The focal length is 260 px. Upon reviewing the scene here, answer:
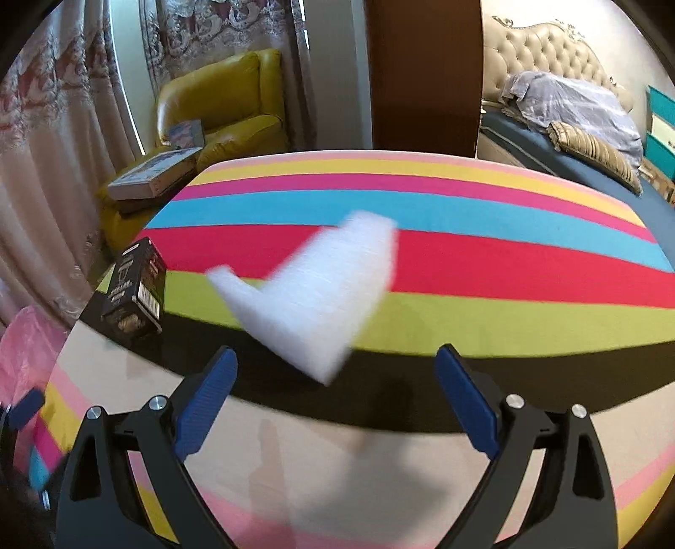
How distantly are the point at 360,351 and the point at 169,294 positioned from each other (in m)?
0.162

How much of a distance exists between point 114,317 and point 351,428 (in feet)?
0.573

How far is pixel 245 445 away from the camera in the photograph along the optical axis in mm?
107

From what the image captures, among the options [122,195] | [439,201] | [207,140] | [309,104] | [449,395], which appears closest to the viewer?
[449,395]

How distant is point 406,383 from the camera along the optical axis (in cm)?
12.4

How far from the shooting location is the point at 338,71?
101.9cm

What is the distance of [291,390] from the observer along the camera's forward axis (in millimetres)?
127

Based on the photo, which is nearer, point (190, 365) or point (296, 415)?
point (296, 415)

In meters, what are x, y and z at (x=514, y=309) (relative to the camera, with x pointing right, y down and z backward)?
(0.117, 0.021, -0.142)

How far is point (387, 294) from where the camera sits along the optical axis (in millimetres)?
163

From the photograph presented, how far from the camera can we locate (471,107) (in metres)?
0.463

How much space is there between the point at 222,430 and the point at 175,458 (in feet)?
0.264

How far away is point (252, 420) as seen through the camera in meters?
0.117

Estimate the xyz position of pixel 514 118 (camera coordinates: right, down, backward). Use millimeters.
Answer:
(1053, -954, -1059)

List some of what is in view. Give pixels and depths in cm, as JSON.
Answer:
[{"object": "striped cloth", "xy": [485, 262], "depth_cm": 17.3}]

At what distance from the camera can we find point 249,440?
0.358 feet

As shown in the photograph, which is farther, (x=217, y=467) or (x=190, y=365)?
(x=190, y=365)

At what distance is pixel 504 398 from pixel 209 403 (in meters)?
0.102
